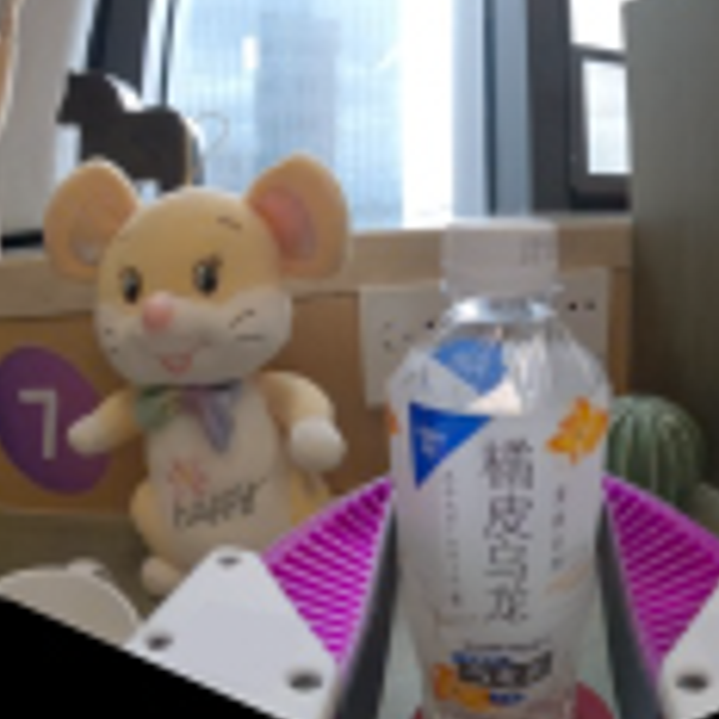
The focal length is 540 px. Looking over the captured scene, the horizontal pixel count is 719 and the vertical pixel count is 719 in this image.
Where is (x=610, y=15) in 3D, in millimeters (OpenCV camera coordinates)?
(521, -748, 917)

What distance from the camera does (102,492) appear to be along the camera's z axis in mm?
392

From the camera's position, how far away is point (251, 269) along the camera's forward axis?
0.285m

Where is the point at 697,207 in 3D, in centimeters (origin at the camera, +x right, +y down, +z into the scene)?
(23.8, -10.4, 32.1)

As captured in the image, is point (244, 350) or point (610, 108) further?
point (610, 108)

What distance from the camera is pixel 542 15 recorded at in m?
0.832

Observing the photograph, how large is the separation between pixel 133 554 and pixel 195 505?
0.361ft

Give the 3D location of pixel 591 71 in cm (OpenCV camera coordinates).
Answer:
(45.1, -57.8, 90.8)

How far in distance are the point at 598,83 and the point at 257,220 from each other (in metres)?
0.951

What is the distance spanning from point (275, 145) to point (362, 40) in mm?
268

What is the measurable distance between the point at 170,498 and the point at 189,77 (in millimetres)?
833

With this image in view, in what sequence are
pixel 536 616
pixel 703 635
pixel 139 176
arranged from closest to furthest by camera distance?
pixel 703 635 < pixel 536 616 < pixel 139 176

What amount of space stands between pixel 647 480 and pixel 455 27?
998 millimetres

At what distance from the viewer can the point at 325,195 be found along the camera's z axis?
0.284 m

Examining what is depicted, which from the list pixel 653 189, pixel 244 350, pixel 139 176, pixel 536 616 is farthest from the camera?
pixel 139 176

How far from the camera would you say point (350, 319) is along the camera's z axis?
1.248ft

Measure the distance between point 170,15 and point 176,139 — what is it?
0.648 metres

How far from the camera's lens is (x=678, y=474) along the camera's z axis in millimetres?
305

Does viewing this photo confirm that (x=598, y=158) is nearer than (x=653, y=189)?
No

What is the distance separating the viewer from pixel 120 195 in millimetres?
294

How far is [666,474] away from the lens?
0.304 metres

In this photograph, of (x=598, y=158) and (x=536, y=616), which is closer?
(x=536, y=616)

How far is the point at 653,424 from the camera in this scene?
311mm
